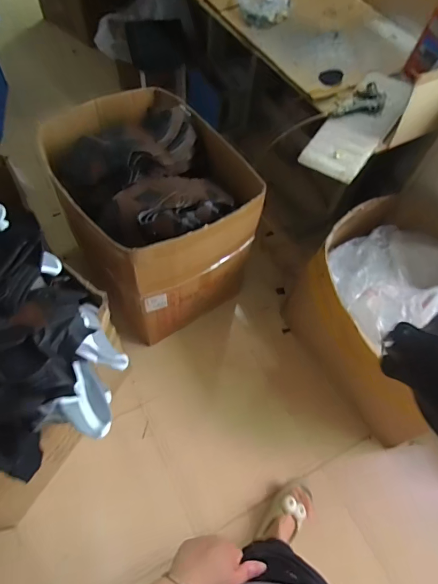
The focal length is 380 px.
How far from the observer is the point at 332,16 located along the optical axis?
1494 millimetres

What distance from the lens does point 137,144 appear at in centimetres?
122.5

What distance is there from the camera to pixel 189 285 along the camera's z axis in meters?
1.30

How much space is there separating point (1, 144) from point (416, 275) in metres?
2.05

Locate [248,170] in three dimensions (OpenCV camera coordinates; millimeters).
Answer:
(92, -384, 1195)

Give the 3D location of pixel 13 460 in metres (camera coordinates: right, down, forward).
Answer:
(-0.418, 0.343, 0.771)

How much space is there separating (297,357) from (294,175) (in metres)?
0.99

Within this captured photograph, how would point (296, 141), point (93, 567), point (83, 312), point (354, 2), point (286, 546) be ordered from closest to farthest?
point (83, 312), point (286, 546), point (93, 567), point (354, 2), point (296, 141)

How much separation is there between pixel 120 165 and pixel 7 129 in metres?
1.22

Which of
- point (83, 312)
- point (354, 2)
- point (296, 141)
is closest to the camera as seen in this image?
point (83, 312)

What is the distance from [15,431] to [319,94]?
4.278ft

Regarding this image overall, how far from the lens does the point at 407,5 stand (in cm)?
156.6

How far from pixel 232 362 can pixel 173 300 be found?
0.40 metres

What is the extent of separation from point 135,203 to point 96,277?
428 mm

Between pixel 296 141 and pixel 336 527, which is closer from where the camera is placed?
pixel 336 527

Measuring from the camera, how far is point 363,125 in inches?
46.83

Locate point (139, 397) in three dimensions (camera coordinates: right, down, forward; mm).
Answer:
(-296, 393, 1409)

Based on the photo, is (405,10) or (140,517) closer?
(140,517)

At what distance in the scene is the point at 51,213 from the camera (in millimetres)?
1744

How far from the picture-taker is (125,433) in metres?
1.34

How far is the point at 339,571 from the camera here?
4.113 ft

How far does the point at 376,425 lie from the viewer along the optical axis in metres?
1.40
